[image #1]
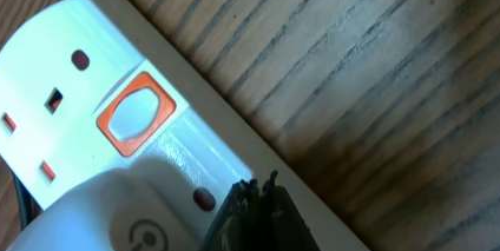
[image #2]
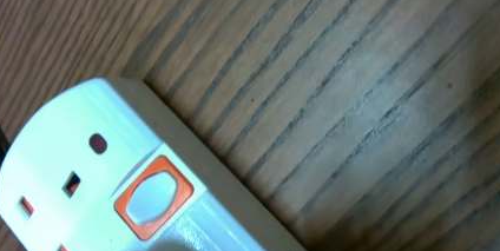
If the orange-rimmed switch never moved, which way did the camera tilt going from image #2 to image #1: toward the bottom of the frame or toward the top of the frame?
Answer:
Toward the bottom of the frame.
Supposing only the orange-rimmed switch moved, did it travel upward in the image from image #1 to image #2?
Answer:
No.
